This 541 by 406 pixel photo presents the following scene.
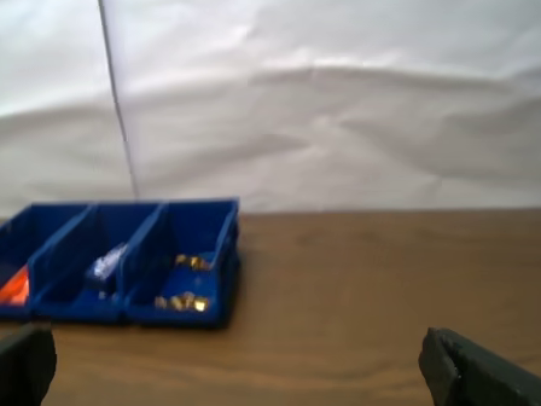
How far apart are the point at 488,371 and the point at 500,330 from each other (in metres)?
0.358

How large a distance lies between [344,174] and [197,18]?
298 mm

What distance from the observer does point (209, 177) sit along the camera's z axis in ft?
2.008

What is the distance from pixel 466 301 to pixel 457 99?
0.891 ft

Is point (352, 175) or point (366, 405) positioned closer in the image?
point (366, 405)

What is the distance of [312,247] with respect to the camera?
1.762 ft

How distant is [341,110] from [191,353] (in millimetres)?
370

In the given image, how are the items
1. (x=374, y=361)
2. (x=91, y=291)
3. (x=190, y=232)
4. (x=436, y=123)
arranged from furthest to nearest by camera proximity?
(x=436, y=123)
(x=190, y=232)
(x=91, y=291)
(x=374, y=361)

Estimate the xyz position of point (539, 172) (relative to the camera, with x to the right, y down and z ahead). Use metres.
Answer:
(0.372, -0.042, 0.575)

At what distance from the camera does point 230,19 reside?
52.3cm

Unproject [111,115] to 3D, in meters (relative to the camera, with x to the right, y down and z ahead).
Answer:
(-0.241, -0.132, 0.583)

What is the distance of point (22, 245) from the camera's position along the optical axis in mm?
488

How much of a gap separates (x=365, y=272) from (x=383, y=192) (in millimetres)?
167

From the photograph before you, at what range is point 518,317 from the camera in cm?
39.6

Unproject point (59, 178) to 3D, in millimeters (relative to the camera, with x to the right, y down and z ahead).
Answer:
(-355, -42, 639)

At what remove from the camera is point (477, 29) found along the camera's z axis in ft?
1.675

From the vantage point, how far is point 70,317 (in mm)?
395

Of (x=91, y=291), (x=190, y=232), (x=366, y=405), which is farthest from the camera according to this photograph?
(x=190, y=232)

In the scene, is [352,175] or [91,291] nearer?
[91,291]

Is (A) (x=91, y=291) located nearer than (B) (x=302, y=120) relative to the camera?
Yes

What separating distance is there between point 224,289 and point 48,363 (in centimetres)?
31.5

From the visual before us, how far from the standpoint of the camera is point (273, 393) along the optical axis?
0.323 meters

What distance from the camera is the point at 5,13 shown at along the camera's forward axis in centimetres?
55.3
